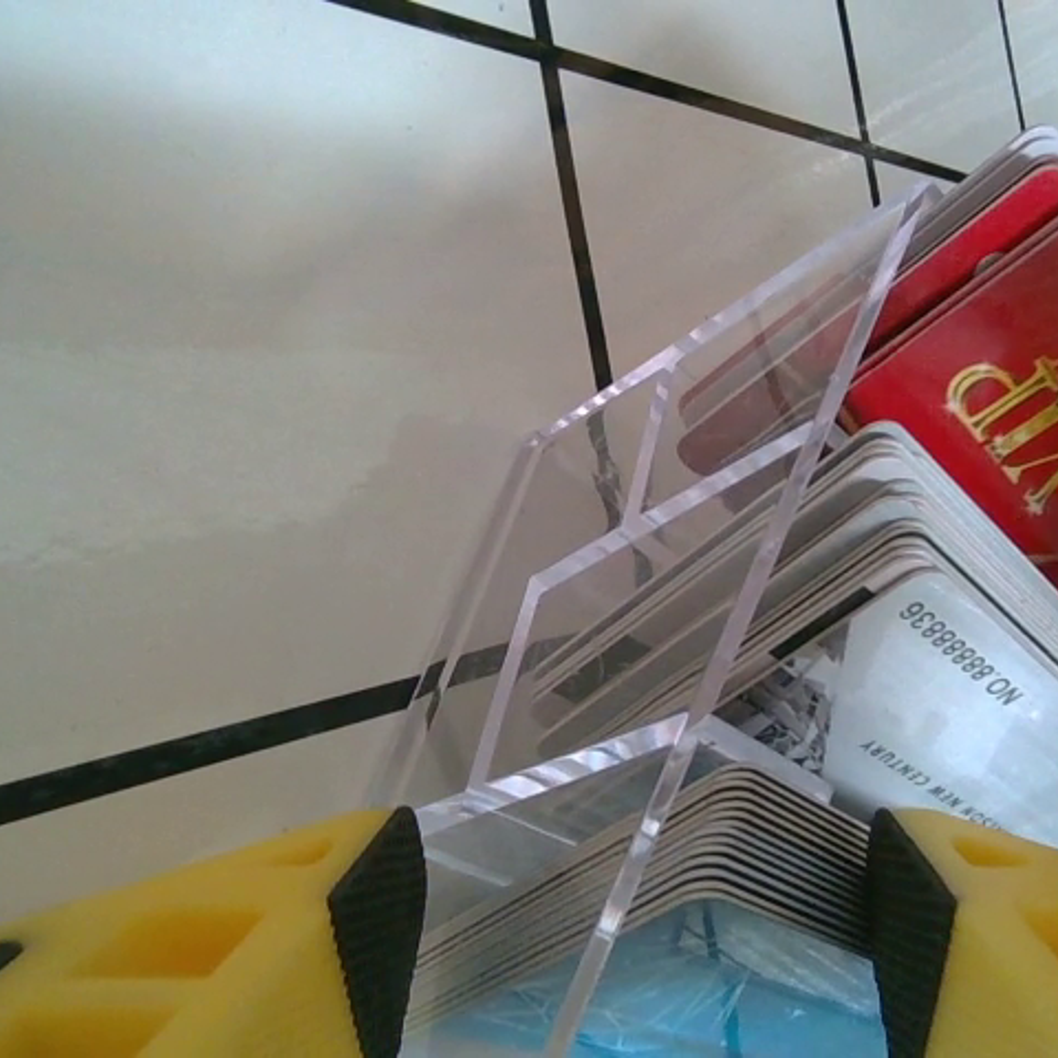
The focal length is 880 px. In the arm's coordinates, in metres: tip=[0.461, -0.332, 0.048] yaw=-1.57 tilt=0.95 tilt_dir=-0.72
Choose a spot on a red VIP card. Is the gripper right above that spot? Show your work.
Red VIP card: at (1045, 375)
Going straight down, the gripper lands at: (641, 851)
Gap right in the image ≈ 0.034 m
Gap up in the image ≈ 0.054 m
Image right, in the arm's axes = (cos(yaw), sin(yaw)) = (cos(-1.57), sin(-1.57)) = (0.001, -1.000)
Image up, in the arm's axes = (-sin(yaw), cos(yaw)) = (1.000, 0.001)
Move = gap right × image right + gap up × image up = 0.034 × (0.001, -1.000) + 0.054 × (1.000, 0.001) = (0.054, -0.034) m
Target = tip + move = (0.461, -0.332) + (0.054, -0.034) = (0.515, -0.366) m
Length of the move = √(0.054² + (-0.034)²) = 0.064 m
Lined up (within 0.02 m)? 0.064 ≥ 0.02, so no
